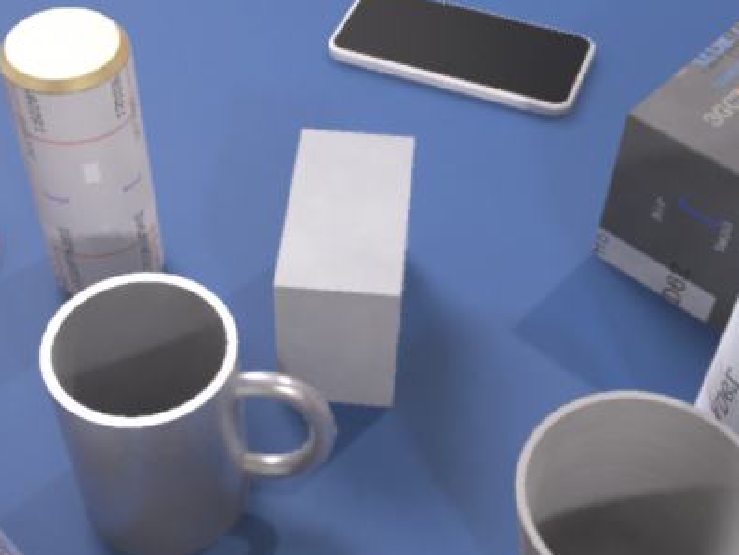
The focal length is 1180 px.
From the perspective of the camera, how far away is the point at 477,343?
0.555m

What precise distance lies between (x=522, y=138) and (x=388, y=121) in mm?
74

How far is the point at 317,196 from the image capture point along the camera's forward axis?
1.671 feet

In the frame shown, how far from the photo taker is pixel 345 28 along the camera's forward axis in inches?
27.56

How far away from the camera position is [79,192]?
0.506 m

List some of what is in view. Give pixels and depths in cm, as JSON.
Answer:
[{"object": "mug", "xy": [185, 451], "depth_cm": 42.5}, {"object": "block", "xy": [345, 265], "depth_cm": 48.3}]

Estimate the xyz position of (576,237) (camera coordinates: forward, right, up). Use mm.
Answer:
(603, 105, 20)

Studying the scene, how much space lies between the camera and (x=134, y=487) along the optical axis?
0.434m

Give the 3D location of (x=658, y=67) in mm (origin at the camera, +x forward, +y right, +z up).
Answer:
(697, 167, 121)

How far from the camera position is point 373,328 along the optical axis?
489 mm

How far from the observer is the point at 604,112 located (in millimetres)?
669

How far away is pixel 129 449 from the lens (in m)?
0.416

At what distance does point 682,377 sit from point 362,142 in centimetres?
18.2
